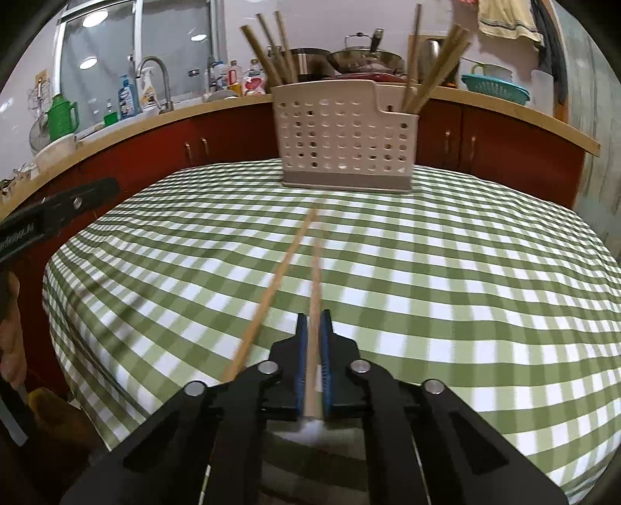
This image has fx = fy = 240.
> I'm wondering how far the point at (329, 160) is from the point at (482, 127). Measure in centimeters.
roughly 48.6 centimeters
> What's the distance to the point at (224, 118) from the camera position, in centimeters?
roughly 70.4 centimeters
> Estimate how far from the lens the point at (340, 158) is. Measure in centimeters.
roughly 28.0 centimeters
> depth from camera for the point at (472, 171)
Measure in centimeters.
roughly 50.4 centimeters
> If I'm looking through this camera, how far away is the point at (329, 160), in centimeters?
roughly 28.7 centimeters
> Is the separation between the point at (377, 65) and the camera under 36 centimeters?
no
